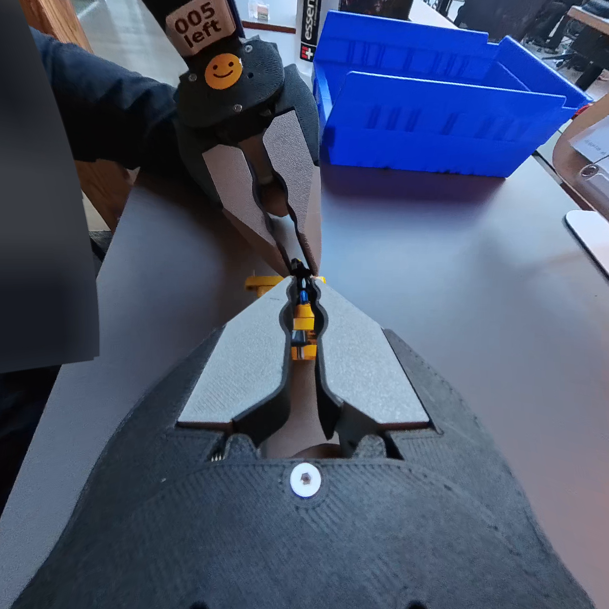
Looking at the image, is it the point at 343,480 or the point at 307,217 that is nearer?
the point at 343,480

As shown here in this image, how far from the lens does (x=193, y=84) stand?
167 millimetres

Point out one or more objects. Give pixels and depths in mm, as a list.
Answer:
- dark sleeve [108, 108]: 256 mm
- blue bin [445, 125]: 303 mm
- blue pin [302, 296]: 147 mm

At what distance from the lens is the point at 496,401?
20.3cm

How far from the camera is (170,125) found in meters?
0.257

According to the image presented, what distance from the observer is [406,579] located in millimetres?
39

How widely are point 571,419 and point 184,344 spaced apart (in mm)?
310

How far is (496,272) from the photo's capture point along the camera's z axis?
277mm

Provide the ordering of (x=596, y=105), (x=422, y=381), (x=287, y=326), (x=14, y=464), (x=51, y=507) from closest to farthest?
(x=422, y=381) < (x=287, y=326) < (x=51, y=507) < (x=14, y=464) < (x=596, y=105)

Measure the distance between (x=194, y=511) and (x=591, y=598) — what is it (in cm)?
25.1

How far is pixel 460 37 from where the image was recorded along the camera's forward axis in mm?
383

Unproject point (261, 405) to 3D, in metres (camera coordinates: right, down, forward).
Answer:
(-0.011, 0.027, 0.068)

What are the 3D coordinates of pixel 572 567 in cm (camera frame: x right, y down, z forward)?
(16.2, 16.0, 15.5)

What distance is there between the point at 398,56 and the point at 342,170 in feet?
0.757

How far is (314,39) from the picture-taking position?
44.0cm

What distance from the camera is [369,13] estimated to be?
615 mm

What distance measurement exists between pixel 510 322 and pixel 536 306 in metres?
0.042

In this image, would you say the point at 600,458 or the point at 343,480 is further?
the point at 600,458
